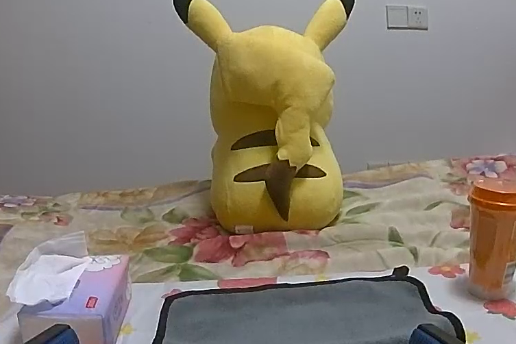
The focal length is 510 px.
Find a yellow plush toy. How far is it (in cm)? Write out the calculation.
Location: (275, 165)
Edge pixels: (264, 26), (268, 230)
Size in the image = sqrt((268 - 264)^2 + (230 - 26)^2) = 204 px
Physical size: about 35.4 cm
Distance = focal length * physical size / size in the image = 510 * 35.4 / 204 = 88.5 cm
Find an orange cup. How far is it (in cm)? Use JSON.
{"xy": [503, 205], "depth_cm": 52.8}
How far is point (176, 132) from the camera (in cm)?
185.5
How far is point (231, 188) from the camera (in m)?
0.863
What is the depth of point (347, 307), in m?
0.561
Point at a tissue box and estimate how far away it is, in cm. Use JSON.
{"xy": [96, 307], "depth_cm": 47.8}
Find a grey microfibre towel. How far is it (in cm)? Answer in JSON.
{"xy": [347, 325], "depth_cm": 51.9}
